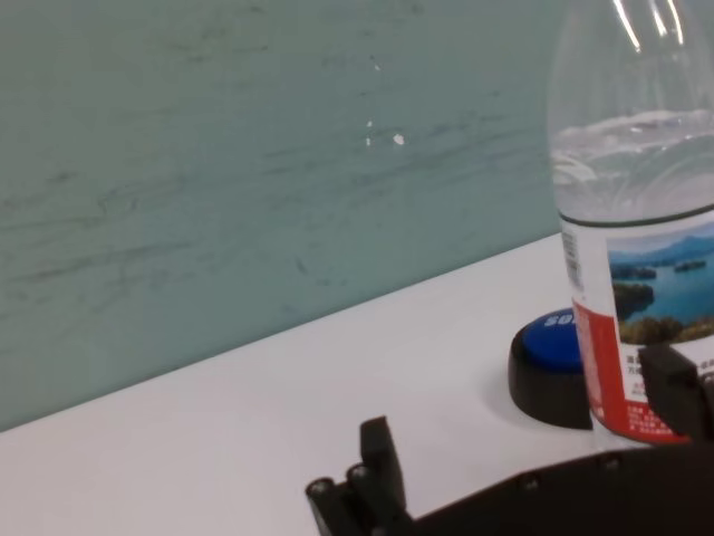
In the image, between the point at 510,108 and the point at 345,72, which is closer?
the point at 345,72

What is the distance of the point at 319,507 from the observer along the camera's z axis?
0.509 ft

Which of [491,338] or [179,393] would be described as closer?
[491,338]

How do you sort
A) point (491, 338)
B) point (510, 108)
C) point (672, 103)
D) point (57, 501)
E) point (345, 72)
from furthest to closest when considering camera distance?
point (510, 108), point (345, 72), point (491, 338), point (57, 501), point (672, 103)

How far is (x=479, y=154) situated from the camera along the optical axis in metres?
0.576

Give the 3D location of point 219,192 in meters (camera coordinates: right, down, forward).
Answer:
(-0.110, -0.066, 0.505)

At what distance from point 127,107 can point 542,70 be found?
0.339 meters

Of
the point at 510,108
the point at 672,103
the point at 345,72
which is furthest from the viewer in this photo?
the point at 510,108

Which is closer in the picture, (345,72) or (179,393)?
(179,393)

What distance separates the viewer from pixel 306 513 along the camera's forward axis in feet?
1.074

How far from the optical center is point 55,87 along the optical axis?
1.475 feet

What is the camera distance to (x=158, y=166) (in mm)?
486

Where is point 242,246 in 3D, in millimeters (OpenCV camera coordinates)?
(-96, -27, 522)

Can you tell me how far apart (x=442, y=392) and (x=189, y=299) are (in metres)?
0.221

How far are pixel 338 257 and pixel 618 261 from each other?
336mm

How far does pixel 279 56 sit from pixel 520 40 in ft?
0.676

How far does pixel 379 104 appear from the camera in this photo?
1.748ft

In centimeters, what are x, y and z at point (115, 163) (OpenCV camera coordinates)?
(-17.6, -8.2, 47.5)

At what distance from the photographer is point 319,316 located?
56.1 cm

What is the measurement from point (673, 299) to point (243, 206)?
1.147 ft

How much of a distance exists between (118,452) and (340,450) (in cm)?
15.2

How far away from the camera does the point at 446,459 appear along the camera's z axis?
34.2cm

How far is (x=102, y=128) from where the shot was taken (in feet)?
1.529
